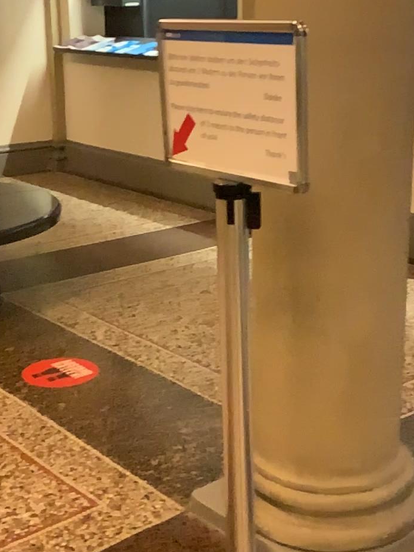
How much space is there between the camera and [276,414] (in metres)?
2.42

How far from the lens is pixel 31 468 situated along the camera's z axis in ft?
9.61

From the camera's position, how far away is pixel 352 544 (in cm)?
240

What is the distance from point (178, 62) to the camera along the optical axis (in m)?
1.96

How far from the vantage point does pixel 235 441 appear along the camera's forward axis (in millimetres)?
2325

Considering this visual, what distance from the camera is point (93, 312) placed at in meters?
4.31

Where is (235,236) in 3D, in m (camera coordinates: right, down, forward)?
(0.07, -0.10, 2.28)

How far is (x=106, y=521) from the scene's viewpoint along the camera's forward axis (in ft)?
8.66

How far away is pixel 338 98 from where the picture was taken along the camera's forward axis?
212 cm

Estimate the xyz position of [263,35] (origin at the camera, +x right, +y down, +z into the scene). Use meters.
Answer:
(0.11, -0.46, 1.80)

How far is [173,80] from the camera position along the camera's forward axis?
2005 mm

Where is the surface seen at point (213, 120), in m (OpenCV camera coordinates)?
(0.01, -0.32, 1.94)
